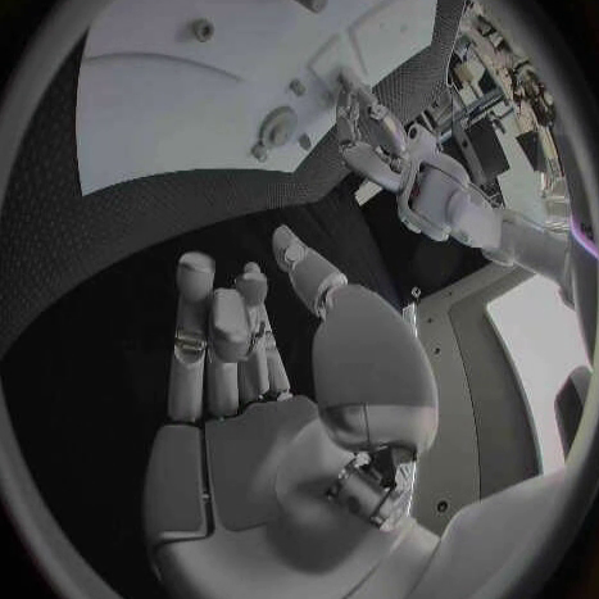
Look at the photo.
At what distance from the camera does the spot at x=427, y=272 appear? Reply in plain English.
The z-distance from the camera to the spot at x=427, y=272 is 119.7 inches.

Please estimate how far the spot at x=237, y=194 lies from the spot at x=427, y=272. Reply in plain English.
Straight-line distance, the spot at x=237, y=194 to the spot at x=427, y=272: 154.8 inches.

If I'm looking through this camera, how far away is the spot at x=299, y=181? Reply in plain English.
From the lens, the spot at x=299, y=181 is about 18.1 inches away.

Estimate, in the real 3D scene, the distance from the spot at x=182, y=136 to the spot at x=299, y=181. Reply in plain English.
The vector from the spot at x=182, y=136 to the spot at x=299, y=181 has a length of 15.1 inches.

